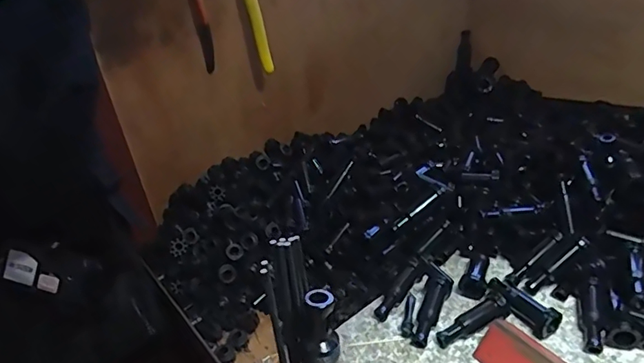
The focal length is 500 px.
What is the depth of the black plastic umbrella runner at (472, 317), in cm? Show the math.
Opposite edges: (436, 338), (507, 301)
Real size ≈ 6.7 cm
Size in pixels = √((507 − 436)² + (338 − 301)²) = 80 px
Distance = focal length × real size ÷ size in pixels = 500 × 6.7 ÷ 80 = 41.9 cm
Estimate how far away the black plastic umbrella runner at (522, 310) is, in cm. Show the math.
Opposite edges: (493, 278), (551, 335)
Real size ≈ 7.0 cm
Size in pixels = √((551 − 493)² + (335 − 278)²) = 81 px
Distance = focal length × real size ÷ size in pixels = 500 × 7.0 ÷ 81 = 43.2 cm
